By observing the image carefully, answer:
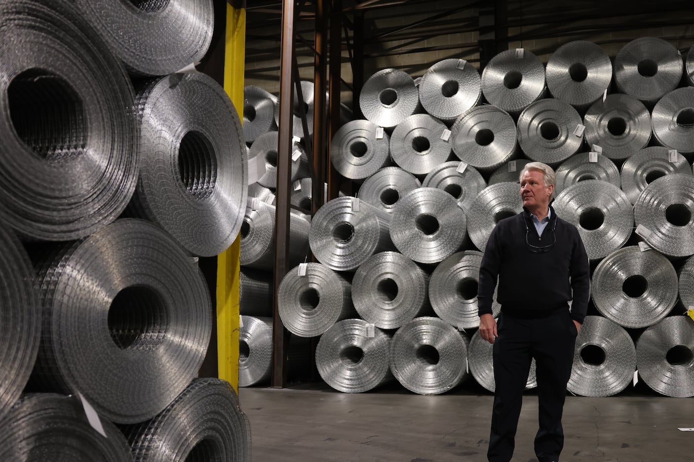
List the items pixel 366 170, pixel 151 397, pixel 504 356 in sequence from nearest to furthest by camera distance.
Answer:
pixel 151 397 → pixel 504 356 → pixel 366 170

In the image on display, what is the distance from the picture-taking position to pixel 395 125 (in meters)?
7.97

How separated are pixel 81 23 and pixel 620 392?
18.6 ft

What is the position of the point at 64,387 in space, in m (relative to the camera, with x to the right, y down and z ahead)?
(-0.68, 0.37, 1.56)

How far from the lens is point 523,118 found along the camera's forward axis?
22.9 ft

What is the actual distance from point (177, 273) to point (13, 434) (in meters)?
0.72

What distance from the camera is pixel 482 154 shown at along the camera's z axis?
23.2 ft

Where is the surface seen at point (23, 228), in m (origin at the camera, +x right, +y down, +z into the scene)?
(-0.71, -0.01, 1.44)

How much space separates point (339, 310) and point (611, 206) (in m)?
2.68

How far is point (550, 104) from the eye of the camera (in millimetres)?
6872

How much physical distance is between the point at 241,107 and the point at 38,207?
1471 millimetres

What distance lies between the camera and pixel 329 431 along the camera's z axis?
160 inches

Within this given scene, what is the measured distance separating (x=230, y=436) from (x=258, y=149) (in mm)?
6348

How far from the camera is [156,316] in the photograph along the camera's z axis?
2.00 metres

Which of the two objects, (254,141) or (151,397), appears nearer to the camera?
(151,397)

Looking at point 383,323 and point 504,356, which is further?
point 383,323

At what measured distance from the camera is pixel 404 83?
316 inches

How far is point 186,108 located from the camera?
2.13m

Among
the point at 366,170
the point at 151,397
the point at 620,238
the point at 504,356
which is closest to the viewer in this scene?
the point at 151,397

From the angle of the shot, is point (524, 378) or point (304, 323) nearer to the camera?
point (524, 378)

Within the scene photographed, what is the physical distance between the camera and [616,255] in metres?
5.91

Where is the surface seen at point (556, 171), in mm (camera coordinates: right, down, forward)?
(2216, -626, 6900)

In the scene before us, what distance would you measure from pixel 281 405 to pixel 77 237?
380 cm
